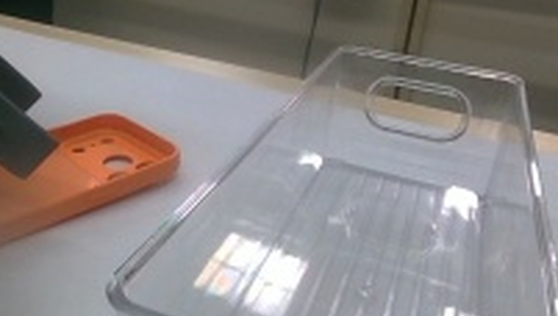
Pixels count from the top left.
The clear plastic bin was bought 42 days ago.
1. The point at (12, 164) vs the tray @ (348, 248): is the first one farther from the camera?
No
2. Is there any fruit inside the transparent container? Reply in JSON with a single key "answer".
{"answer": "no"}
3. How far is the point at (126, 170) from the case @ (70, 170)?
1.2 in
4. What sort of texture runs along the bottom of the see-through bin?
Parallel ridges
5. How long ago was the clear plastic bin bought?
The clear plastic bin was bought 42 days ago.
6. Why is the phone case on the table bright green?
It's actually orange.
